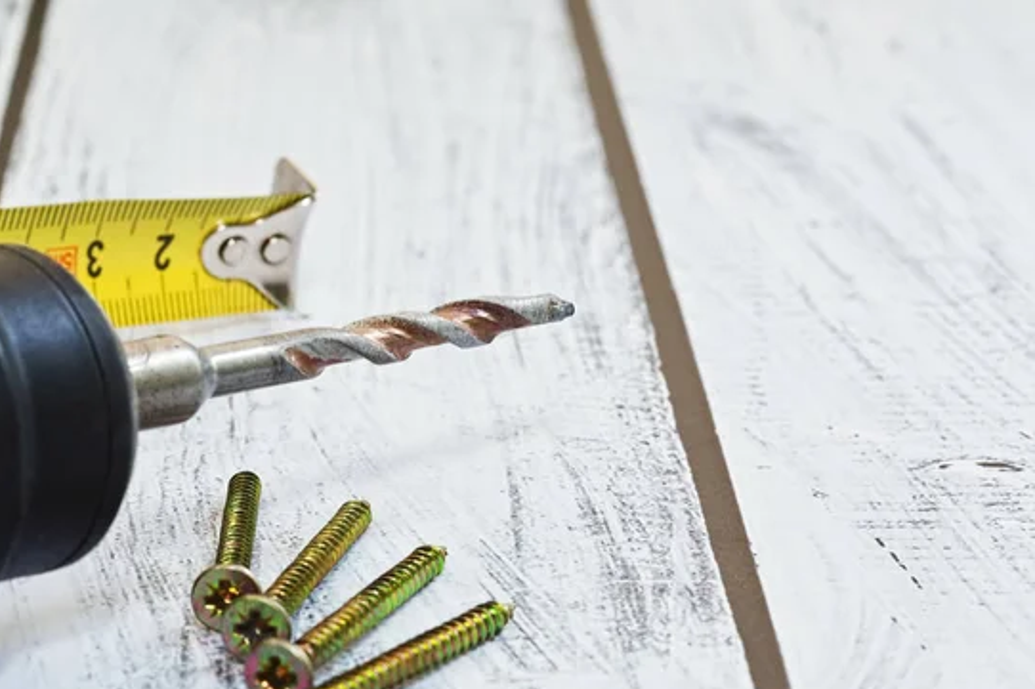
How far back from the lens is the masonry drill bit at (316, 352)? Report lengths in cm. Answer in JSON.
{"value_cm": 31.7}
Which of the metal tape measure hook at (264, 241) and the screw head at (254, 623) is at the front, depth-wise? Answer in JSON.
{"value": "screw head"}
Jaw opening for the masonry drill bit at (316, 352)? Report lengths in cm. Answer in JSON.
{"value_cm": 0.6}
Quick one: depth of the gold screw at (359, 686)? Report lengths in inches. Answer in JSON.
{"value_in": 11.5}
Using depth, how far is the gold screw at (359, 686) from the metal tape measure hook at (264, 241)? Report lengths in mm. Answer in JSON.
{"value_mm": 104}
